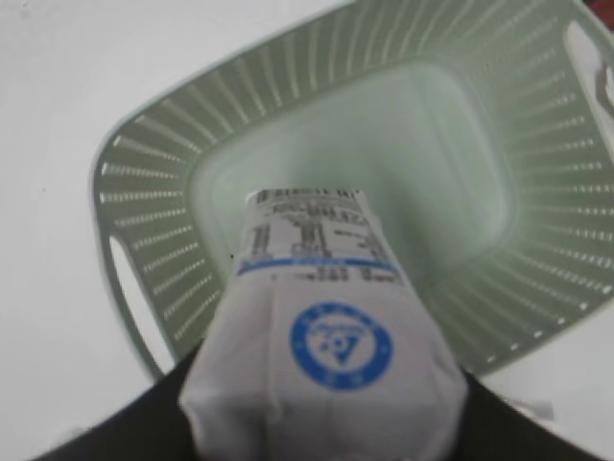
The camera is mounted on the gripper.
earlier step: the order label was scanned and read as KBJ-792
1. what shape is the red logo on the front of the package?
the logo is actually blue, not red, and it's round.
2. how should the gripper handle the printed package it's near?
hold it gently but firmly and avoid squeezing hard, since the packaging could crush or burst.
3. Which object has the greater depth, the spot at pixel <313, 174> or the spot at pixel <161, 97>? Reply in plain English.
It would be the spot at pixel <313, 174>.
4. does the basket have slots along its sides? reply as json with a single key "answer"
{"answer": "yes"}
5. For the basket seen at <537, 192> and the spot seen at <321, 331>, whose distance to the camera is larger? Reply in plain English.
Looks like the basket.
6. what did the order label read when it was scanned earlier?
the order label read KBJ-792.
